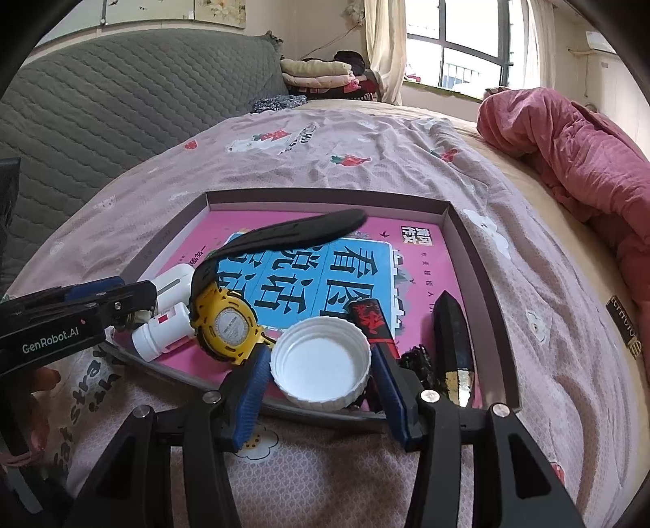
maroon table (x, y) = Not visible.
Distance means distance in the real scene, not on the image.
measured distance the spot at pixel (230, 81) to the spot at pixel (166, 163) = 79.0 cm.
